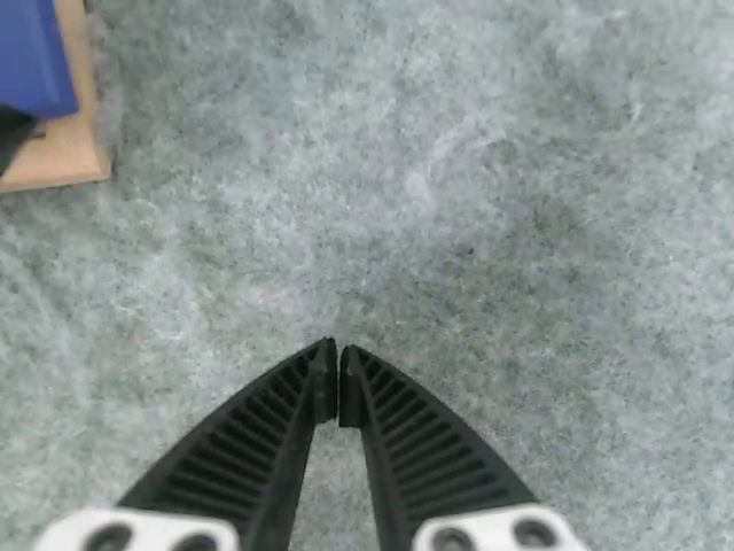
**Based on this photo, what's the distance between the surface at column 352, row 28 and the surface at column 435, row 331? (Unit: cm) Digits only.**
8

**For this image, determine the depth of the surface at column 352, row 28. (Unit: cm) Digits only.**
14

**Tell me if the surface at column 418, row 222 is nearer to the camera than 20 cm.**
Yes.

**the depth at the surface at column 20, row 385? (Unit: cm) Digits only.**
13

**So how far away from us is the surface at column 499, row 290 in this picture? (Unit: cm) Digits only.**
14

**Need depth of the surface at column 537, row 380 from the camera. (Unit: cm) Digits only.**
15

